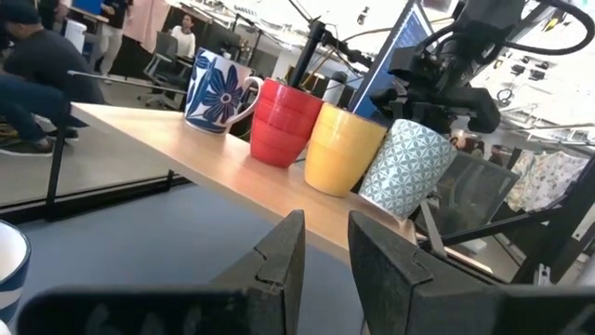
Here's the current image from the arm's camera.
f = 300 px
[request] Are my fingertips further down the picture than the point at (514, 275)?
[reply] Nope.
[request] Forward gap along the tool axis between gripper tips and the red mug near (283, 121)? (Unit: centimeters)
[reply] 28.5cm.
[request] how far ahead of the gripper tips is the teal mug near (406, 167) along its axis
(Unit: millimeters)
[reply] 219mm.
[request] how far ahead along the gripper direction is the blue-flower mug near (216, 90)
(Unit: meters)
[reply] 0.335m.
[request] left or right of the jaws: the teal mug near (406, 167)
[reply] Right.
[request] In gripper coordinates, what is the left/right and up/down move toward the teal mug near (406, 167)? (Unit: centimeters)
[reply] Right by 10.8cm / down by 5.6cm.
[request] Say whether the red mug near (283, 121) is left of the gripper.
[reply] Yep.
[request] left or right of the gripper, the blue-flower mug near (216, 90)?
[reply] Left.
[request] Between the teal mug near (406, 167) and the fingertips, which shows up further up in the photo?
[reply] The teal mug near (406, 167).
